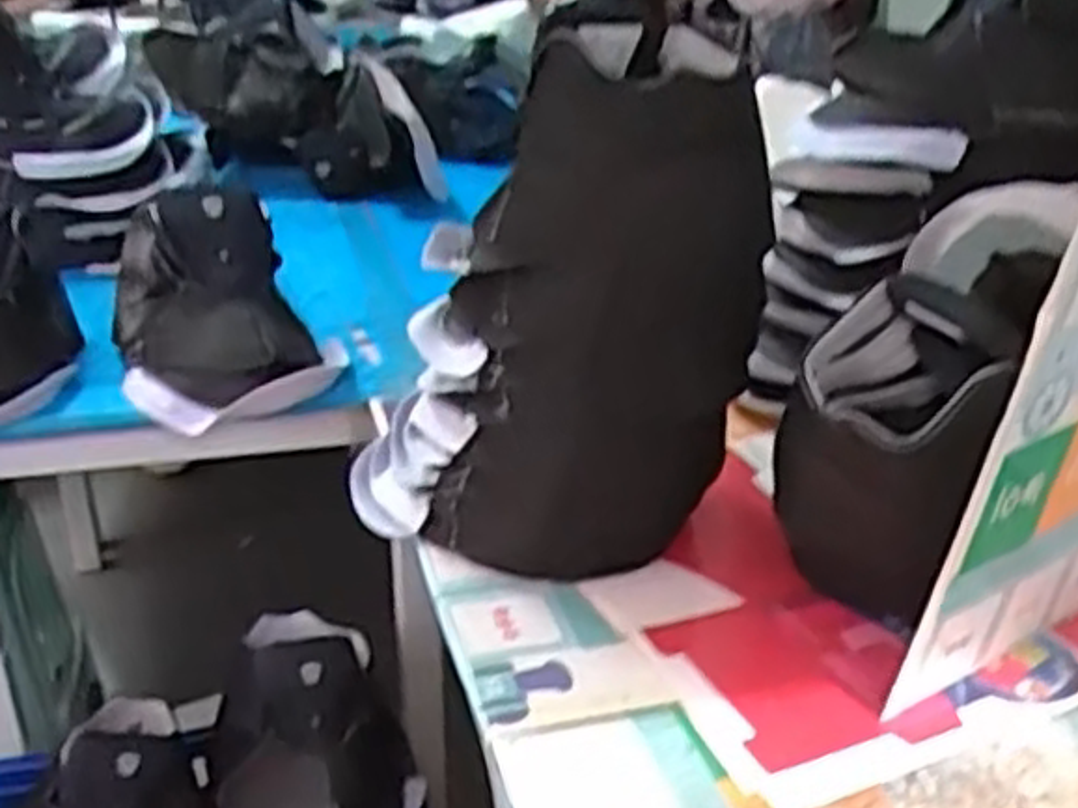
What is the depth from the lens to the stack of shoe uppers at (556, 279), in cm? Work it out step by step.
Opposite edges: (709, 42), (491, 568)
True size across the view ≈ 37.9 cm
Size in pixels = √((709 − 491)² + (568 − 42)²) = 569 px
Focal length ≈ 1210 px
Distance from the camera = focal length × true size / size in pixels = 1210 × 37.9 / 569 = 80.6 cm
